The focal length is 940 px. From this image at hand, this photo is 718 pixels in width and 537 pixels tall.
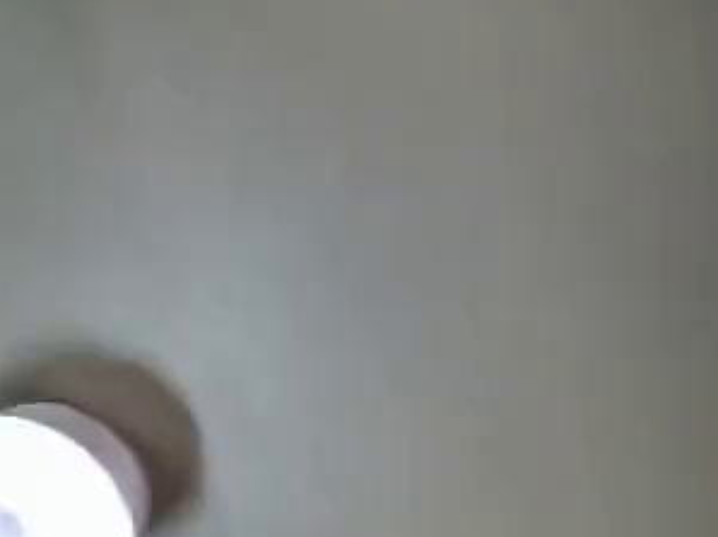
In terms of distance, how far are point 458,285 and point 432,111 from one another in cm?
8.1

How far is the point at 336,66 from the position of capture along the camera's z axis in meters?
0.420

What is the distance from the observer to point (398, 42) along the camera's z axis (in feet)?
1.349

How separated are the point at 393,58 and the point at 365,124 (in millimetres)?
32

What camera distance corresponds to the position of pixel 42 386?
49.6cm

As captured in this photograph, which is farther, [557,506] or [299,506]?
[299,506]

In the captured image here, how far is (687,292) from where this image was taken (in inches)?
16.15

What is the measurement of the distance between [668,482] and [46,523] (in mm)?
311

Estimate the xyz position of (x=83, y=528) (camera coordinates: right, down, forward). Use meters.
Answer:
(-0.137, 0.131, 0.482)

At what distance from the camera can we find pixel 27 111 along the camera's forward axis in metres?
0.458

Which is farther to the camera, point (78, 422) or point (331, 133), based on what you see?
point (78, 422)

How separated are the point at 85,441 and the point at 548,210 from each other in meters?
0.253

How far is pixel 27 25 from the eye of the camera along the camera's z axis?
1.464 feet

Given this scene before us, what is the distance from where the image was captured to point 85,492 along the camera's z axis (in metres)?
0.476

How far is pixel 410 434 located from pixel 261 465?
0.263ft

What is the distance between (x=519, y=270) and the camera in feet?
1.395

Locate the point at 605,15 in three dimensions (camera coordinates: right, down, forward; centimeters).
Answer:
(10.5, -10.7, 38.9)

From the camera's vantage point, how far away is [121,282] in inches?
18.52

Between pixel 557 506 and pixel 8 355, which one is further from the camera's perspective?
pixel 8 355

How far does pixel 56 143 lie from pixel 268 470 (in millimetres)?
190

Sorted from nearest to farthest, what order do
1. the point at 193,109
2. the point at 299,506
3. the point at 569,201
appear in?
the point at 569,201 < the point at 193,109 < the point at 299,506

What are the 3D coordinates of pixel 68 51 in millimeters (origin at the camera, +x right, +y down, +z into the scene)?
(-131, -99, 445)

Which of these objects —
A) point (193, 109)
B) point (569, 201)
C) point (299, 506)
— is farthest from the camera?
point (299, 506)
